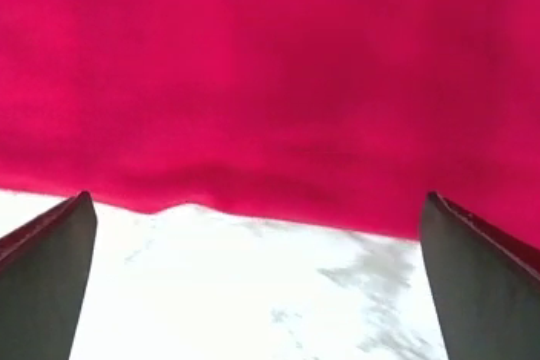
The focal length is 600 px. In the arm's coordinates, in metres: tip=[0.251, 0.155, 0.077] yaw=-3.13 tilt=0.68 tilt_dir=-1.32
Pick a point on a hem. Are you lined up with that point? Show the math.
Hem: at (235, 181)
Going straight down, the gripper lands at: (290, 151)
Gap right in the picture ≈ -0.020 m
Gap up in the picture ≈ -0.013 m
Picture right, in the arm's axes = (cos(yaw), sin(yaw)) = (cos(-3.13), sin(-3.13)) = (-1.000, -0.012)
Picture up, in the arm's axes = (-sin(yaw), cos(yaw)) = (0.012, -1.000)
Move = gap right × picture right + gap up × picture up = -0.020 × (-1.000, -0.012) + (-0.013) × (0.012, -1.000) = (0.020, 0.013) m
Goal = tip + move = (0.251, 0.155) + (0.020, 0.013) = (0.271, 0.168) m
Distance to move = √(0.020² + 0.013²) = 0.024 m
Lined up (within 0.02 m)? 0.024 ≥ 0.02, so no
